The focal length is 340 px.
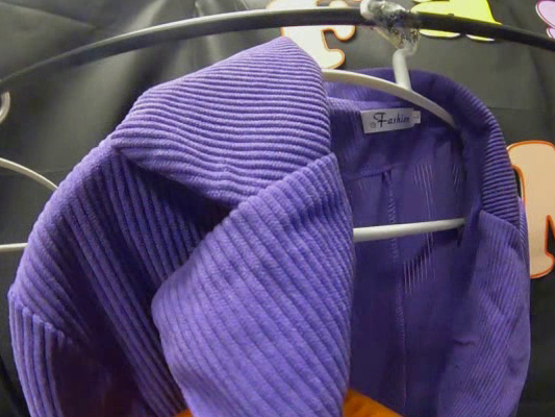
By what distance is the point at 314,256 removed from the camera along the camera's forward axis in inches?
3.51

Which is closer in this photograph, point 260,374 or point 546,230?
point 260,374

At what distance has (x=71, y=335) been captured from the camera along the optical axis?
89 millimetres

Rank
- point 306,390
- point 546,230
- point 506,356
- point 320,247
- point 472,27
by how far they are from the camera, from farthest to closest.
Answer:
1. point 546,230
2. point 472,27
3. point 506,356
4. point 320,247
5. point 306,390

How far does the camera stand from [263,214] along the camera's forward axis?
0.288 feet

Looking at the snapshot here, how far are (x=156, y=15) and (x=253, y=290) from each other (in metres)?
0.963

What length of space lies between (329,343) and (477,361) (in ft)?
0.541

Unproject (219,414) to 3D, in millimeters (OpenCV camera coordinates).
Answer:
(-16, 63, 73)

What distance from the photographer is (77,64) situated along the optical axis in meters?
0.206

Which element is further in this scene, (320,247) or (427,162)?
(427,162)

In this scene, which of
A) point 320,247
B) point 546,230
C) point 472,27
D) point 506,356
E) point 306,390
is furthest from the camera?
point 546,230

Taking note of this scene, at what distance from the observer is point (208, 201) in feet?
0.312

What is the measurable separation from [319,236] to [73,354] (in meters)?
0.094

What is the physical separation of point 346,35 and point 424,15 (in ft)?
1.831

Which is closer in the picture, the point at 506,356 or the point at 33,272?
the point at 33,272

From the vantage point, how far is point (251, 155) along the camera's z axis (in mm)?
96

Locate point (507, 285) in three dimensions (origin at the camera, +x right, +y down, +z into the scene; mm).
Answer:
(144, 52, 167)

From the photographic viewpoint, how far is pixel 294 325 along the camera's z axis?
7.9cm

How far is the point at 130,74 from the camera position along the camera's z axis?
0.645 metres

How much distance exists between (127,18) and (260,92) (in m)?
0.808

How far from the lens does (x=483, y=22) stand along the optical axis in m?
0.182

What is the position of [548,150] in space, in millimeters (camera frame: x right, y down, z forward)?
(498, -132, 458)

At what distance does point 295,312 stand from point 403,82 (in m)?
0.173
